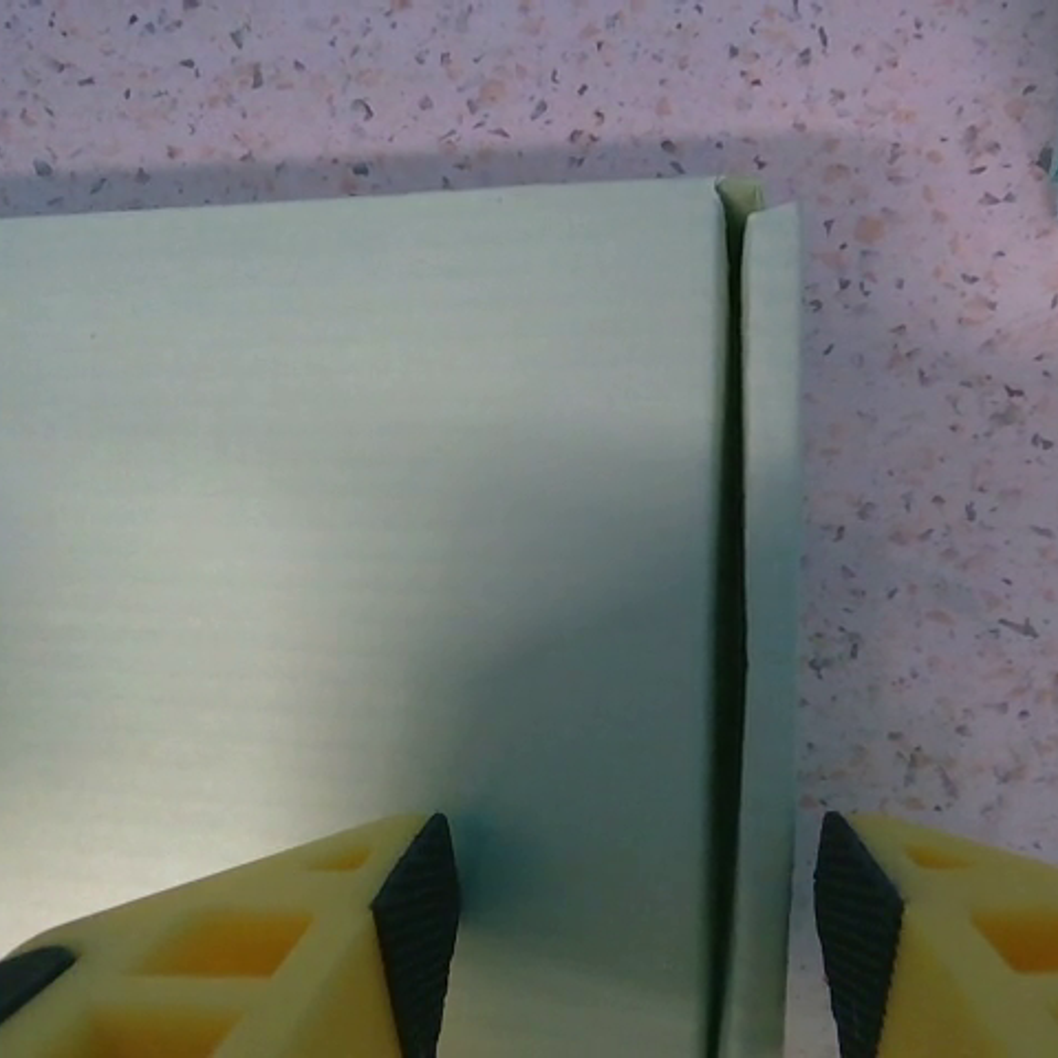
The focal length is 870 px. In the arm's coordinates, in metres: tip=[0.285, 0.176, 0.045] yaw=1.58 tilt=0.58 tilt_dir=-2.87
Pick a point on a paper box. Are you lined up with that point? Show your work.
Paper box: at (333, 516)
Going straight down, the gripper lands at: (635, 858)
Error right in the picture ~ -0.037 m
Error up in the picture ~ 0.038 m
Picture right, in the arm's axes = (cos(yaw), sin(yaw)) = (cos(1.58), sin(1.58)) = (-0.009, 1.000)
Picture up, in the arm's axes = (-sin(yaw), cos(yaw)) = (-1.000, -0.009)
Move = error right * picture right + error up * picture up = -0.037 * (-0.009, 1.000) + 0.038 * (-1.000, -0.009) = (-0.038, -0.037) m
New position = tip + move = (0.285, 0.176) + (-0.038, -0.037) = (0.247, 0.139) m
Length of the move = sqrt((-0.038)**2 + (-0.037)**2) = 0.053 m
Lined up (within 0.02 m)? 0.053 >= 0.02, so no
